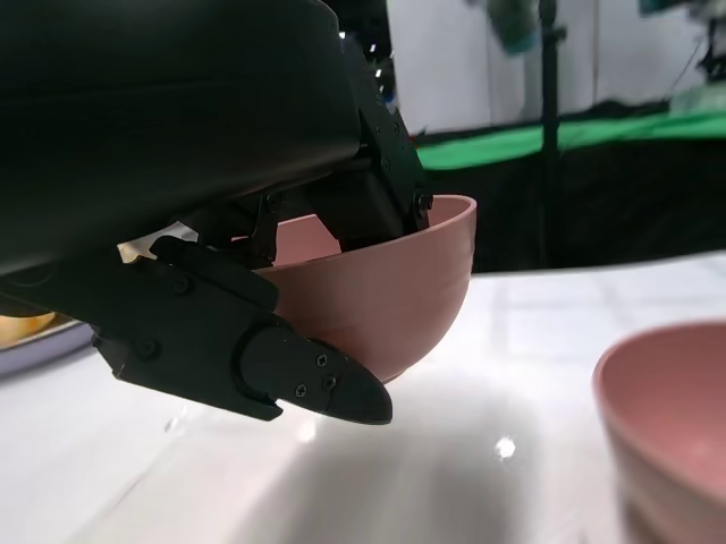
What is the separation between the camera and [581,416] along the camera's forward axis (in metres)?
0.233

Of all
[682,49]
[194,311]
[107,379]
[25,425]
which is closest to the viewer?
[194,311]

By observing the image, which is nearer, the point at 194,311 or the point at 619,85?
the point at 194,311

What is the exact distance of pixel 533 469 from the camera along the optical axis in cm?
20.3

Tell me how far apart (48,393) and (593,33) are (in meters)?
1.969

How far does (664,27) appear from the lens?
5.149ft

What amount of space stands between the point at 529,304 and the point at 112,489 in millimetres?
322

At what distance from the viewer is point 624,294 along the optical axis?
1.231 feet

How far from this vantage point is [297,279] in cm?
11.6

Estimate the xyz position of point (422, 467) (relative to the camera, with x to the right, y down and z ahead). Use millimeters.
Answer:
(26, 94, 215)

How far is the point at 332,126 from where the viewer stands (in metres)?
0.081

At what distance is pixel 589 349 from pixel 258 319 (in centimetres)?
26.6

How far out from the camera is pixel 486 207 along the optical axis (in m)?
0.772

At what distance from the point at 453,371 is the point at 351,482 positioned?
4.46 inches

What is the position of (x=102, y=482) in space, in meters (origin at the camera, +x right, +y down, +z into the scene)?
(-0.137, 0.108, 0.229)

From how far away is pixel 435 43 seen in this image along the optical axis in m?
2.027

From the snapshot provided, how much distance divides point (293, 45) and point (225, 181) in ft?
0.086

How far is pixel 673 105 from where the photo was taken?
2.788ft

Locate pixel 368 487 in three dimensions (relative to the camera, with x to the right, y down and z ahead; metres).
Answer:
(-0.001, 0.100, 0.206)

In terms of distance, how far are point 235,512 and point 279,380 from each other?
0.135m

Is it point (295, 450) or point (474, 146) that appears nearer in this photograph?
point (295, 450)

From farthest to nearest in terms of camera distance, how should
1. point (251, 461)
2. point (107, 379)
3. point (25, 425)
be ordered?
point (107, 379) → point (25, 425) → point (251, 461)

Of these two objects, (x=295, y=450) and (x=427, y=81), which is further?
(x=427, y=81)
